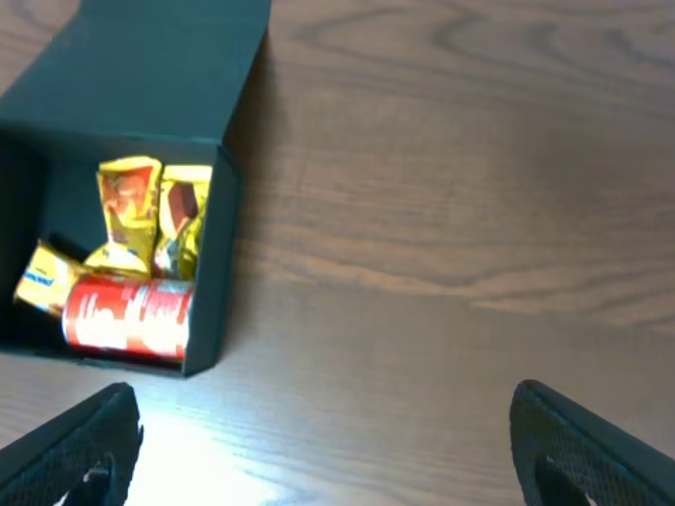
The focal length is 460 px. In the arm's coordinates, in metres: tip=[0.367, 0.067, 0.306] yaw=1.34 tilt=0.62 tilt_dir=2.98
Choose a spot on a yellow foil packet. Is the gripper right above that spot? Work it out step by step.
Yellow foil packet: at (55, 271)
Where the gripper would land: (335, 358)
Error right in the picture: about -0.250 m
Error up in the picture: about 0.074 m
Picture right, in the arm's axes = (cos(yaw), sin(yaw)) = (cos(1.34), sin(1.34)) = (0.229, 0.973)
Picture up, in the arm's axes = (-sin(yaw), cos(yaw)) = (-0.973, 0.229)
Move = error right * picture right + error up * picture up = -0.250 * (0.229, 0.973) + 0.074 * (-0.973, 0.229) = (-0.129, -0.226) m
New position = tip + move = (0.367, 0.067) + (-0.129, -0.226) = (0.238, -0.159) m
Length of the move = sqrt((-0.129)^2 + (-0.226)^2) = 0.260 m
Lined up (within 0.02 m)? 0.260 >= 0.02, so no
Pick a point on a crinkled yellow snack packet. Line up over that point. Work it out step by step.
Crinkled yellow snack packet: at (127, 174)
Where the gripper would land: (335, 358)
Error right in the picture: about -0.185 m
Error up in the picture: about 0.158 m
Picture right, in the arm's axes = (cos(yaw), sin(yaw)) = (cos(1.34), sin(1.34)) = (0.229, 0.973)
Picture up, in the arm's axes = (-sin(yaw), cos(yaw)) = (-0.973, 0.229)
Move = error right * picture right + error up * picture up = -0.185 * (0.229, 0.973) + 0.158 * (-0.973, 0.229) = (-0.196, -0.144) m
New position = tip + move = (0.367, 0.067) + (-0.196, -0.144) = (0.171, -0.077) m
Length of the move = sqrt((-0.196)^2 + (-0.144)^2) = 0.243 m
Lined up to begin with (within 0.02 m)? 0.243 >= 0.02, so no
